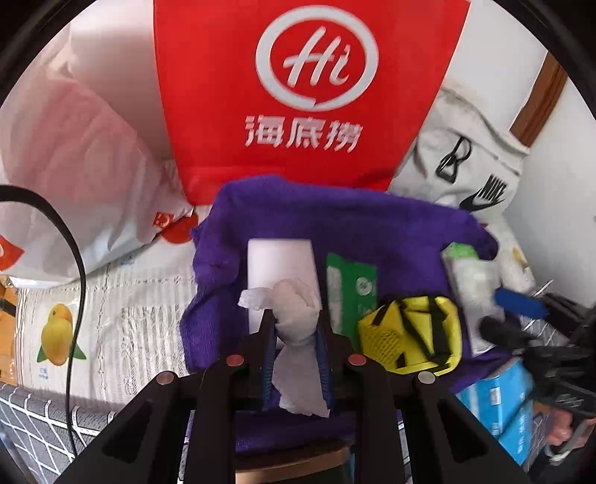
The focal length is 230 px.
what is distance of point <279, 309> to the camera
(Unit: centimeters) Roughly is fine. Roughly 11 cm.
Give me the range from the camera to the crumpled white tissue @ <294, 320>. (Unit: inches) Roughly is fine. Roughly 4 in.
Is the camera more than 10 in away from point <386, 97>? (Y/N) N.
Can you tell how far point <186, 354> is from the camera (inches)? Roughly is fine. Roughly 5 in.
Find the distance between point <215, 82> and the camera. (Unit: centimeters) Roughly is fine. Roughly 12 cm.
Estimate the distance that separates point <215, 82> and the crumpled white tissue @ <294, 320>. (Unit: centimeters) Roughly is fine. Roughly 16 cm.
